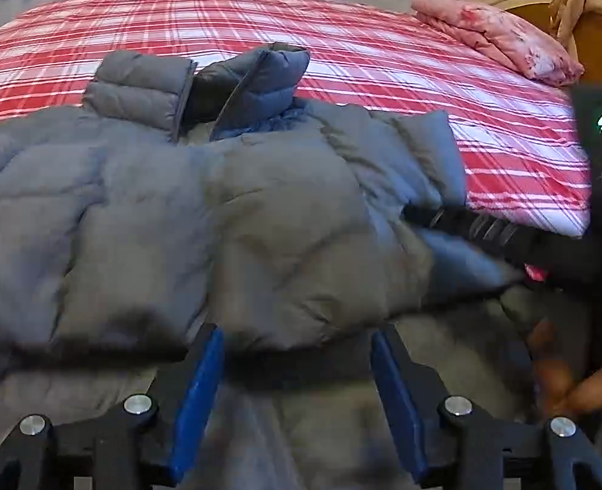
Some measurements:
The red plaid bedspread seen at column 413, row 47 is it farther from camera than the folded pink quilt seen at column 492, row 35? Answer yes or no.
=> No.
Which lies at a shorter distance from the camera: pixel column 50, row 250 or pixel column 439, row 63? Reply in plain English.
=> Pixel column 50, row 250 is nearer.
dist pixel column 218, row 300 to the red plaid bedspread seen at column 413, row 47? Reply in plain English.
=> 84.7 cm or so.
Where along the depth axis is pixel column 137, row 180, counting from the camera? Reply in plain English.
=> Approximately 18.9 cm.
